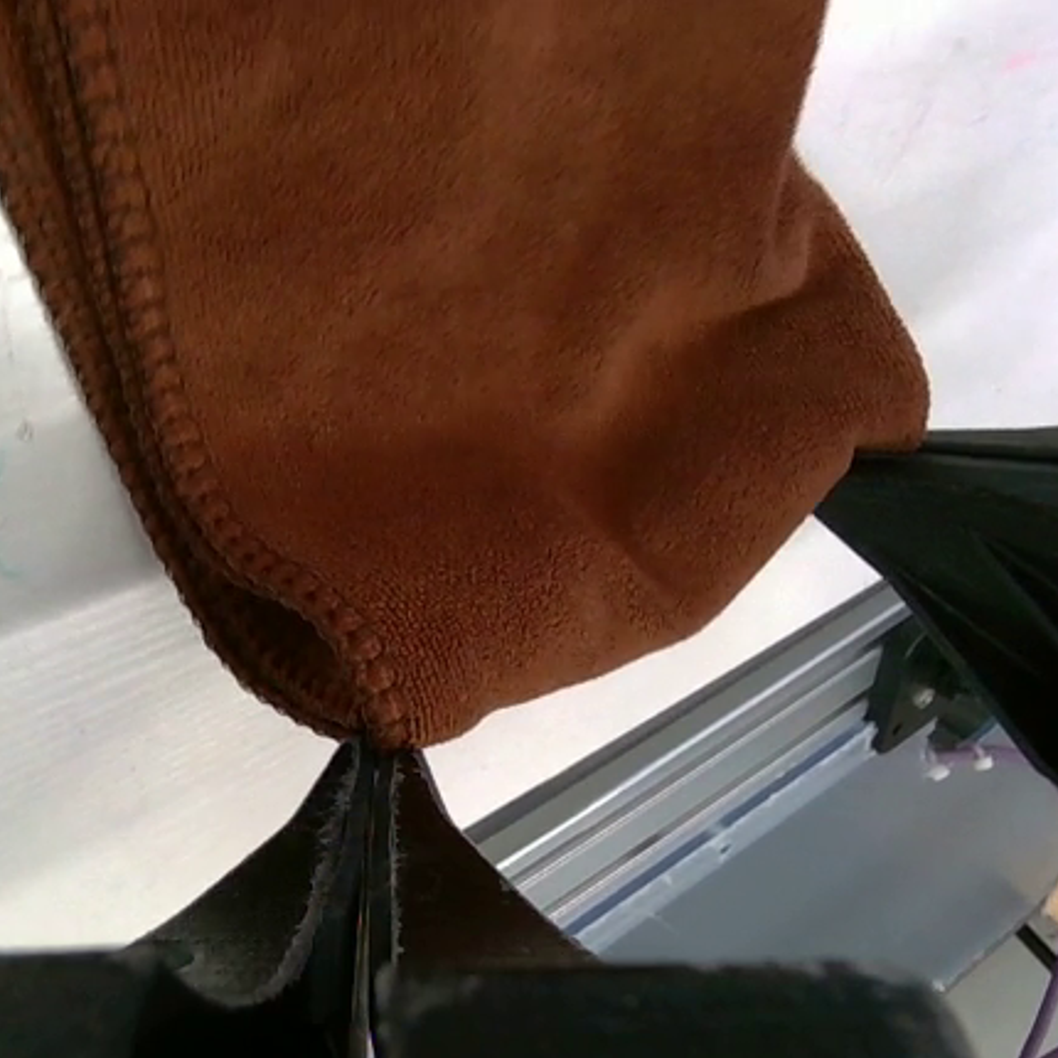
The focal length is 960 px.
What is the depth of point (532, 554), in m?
0.16
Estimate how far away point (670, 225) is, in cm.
17.7
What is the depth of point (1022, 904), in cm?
80.1
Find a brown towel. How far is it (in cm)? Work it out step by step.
Position in the image: (478, 335)
Opposite edges: (89, 403), (797, 107)
Size in pixels = √((797 - 89)² + (403 - 107)²) = 767 px
Physical size ≈ 13.5 cm
Depth = focal length × physical size / size in pixels = 960 × 13.5 / 767 = 16.9 cm
